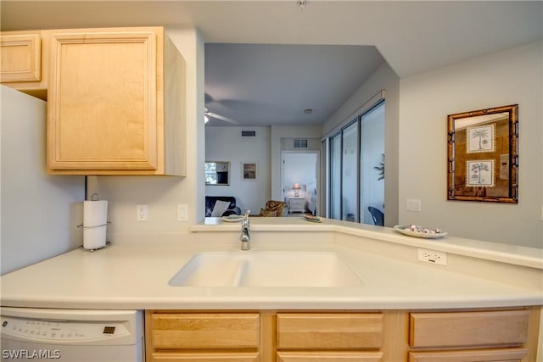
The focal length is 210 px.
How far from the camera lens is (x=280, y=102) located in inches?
155

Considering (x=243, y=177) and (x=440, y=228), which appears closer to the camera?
(x=440, y=228)

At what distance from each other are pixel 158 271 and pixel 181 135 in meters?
0.87

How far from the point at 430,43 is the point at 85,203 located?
2.74 m

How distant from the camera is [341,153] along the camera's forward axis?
4.38 m

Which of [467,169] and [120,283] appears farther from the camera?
[467,169]

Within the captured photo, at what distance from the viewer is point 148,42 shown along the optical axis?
1152 mm

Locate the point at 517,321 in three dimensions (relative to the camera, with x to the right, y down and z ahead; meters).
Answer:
(0.97, 0.56, 0.83)

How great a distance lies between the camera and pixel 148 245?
1.47 meters

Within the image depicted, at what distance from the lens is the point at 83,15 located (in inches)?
55.5

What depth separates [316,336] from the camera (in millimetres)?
832

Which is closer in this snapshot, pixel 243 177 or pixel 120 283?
pixel 120 283

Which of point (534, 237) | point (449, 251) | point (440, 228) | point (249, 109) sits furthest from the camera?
point (249, 109)

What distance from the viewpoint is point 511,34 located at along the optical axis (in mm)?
1546

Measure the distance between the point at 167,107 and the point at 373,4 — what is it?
1421 mm

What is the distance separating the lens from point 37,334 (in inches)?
31.8

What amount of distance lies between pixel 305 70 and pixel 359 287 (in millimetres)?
2677

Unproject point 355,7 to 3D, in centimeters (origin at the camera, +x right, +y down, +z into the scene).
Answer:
(54, -111, 134)

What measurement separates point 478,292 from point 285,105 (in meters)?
3.84

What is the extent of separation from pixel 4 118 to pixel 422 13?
2.43 m

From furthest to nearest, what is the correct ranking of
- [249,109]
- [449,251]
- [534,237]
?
[249,109]
[534,237]
[449,251]

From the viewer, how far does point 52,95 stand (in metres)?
1.13

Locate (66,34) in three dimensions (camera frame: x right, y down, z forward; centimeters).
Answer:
(-111, -80, 114)
